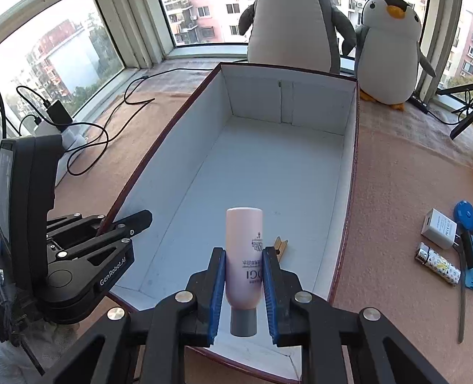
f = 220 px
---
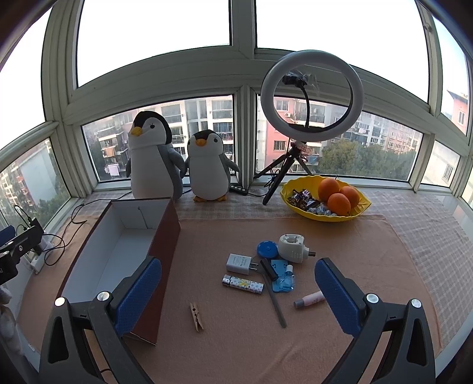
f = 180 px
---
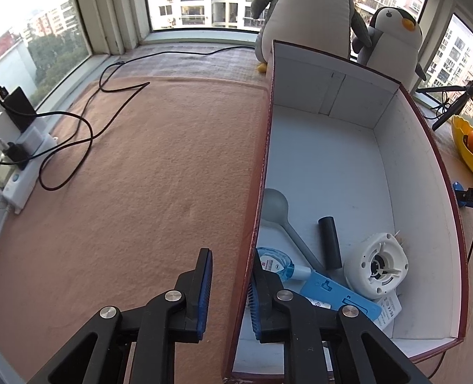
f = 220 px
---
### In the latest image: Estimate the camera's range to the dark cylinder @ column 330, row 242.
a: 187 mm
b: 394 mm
a: 187 mm

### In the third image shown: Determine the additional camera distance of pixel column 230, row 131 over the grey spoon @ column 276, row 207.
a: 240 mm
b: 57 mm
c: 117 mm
b: 57 mm

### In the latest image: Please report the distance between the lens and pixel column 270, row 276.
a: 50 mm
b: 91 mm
b: 91 mm

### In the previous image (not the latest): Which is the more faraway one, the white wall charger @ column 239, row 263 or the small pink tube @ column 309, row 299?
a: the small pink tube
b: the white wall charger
b: the white wall charger

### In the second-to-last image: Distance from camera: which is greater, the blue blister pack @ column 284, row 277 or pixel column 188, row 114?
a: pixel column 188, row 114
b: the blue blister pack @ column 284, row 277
a: pixel column 188, row 114

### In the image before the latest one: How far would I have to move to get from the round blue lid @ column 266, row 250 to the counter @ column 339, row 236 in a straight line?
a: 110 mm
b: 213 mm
b: 213 mm

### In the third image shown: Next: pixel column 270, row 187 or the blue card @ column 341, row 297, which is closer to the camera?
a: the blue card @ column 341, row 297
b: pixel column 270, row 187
a: the blue card @ column 341, row 297

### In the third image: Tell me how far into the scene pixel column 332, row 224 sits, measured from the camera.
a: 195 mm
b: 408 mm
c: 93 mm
a: 195 mm

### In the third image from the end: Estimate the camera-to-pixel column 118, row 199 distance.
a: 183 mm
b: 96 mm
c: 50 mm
a: 183 mm

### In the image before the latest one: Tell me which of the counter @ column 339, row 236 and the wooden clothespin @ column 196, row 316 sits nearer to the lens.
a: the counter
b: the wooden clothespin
b: the wooden clothespin

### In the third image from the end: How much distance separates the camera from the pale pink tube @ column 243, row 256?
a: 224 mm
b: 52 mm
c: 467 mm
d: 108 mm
d: 108 mm

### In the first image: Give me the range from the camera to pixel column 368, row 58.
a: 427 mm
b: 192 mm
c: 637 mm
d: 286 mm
d: 286 mm

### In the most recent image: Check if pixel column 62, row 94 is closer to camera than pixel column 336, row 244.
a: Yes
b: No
b: No

